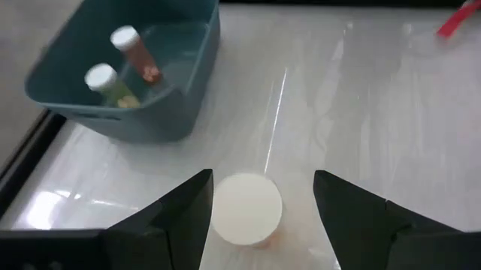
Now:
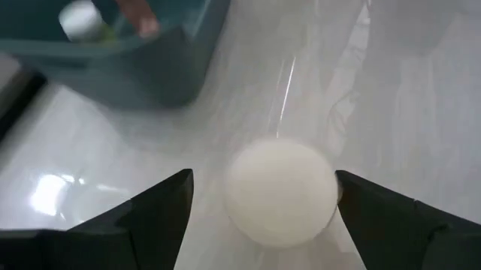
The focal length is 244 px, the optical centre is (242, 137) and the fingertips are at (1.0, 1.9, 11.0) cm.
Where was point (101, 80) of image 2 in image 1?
[118, 125]
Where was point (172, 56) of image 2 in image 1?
[172, 108]
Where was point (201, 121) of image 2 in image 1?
[194, 151]
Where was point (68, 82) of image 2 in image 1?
[90, 125]
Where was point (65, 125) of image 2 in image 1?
[83, 155]
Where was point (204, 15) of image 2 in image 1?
[195, 73]
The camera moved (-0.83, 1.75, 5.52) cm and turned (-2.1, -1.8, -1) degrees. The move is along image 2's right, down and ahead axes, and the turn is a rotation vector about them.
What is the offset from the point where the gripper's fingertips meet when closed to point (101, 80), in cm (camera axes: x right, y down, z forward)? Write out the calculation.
In image 1: (118, 125)
Lens distortion: small
With the camera's turn undone = (118, 125) rotated by (2.1, 1.8, 1) degrees = (127, 114)
Parallax in y = 114 - 80 = 34 px
Pixels from centre = 114 - 137 = -23 px
Depth = (focal length · move down - pixels from centre · move ahead) / parallax = (244 · 1.75 - (-23) · 5.52) / 34 = (427 - (-126.96)) / 34 = 553.96 / 34 = 16.3 cm
Right of the camera ≈ -9.6 cm
Down from the camera ≈ -3.8 cm
Offset = (right, down, depth) - fingertips = (-9.6, -3.8, 16.3) - (1.0, 1.9, 11.0) = (-10.6, -5.7, 5.3) cm
Between the fingers? no
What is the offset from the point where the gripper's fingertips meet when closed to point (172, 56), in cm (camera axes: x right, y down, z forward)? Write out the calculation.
In image 1: (172, 108)
Lens distortion: small
With the camera's turn undone = (172, 108) rotated by (2.1, 1.8, 1) degrees = (180, 98)
Parallax in y = 98 - 56 = 42 px
Pixels from centre = 98 - 137 = -39 px
Depth = (focal length · move down - pixels from centre · move ahead) / parallax = (244 · 1.75 - (-39) · 5.52) / 42 = (427 - (-215.28)) / 42 = 642.28 / 42 = 15.3 cm
Right of the camera = (x - centre x) · depth / focal length = (172 - 242) · 15.3 / 244 = -4.4 cm
Down from the camera = (y - centre y) · depth / focal length = (56 - 137) · 15.3 / 244 = -5.1 cm
Offset = (right, down, depth) - fingertips = (-4.4, -5.1, 15.3) - (1.0, 1.9, 11.0) = (-5.4, -7.0, 4.3) cm
Between the fingers? no
